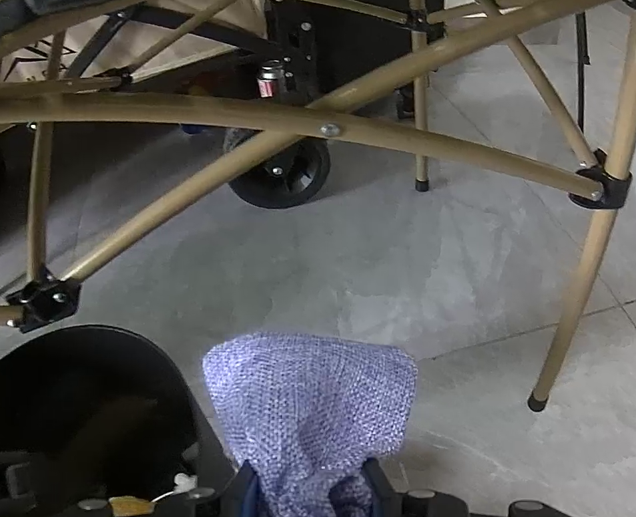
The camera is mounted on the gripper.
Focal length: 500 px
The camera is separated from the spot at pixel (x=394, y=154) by 92.4 cm.
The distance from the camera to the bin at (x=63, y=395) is 35.4 cm.
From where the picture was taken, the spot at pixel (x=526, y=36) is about 133.6 cm away.
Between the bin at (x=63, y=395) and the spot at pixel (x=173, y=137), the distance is 84.8 cm.
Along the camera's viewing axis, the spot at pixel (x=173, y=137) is 109.7 cm out.
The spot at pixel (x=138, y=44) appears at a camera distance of 66.0 cm.
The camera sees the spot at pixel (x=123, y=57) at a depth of 66.8 cm.
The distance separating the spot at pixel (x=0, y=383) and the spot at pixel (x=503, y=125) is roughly 99.1 cm.
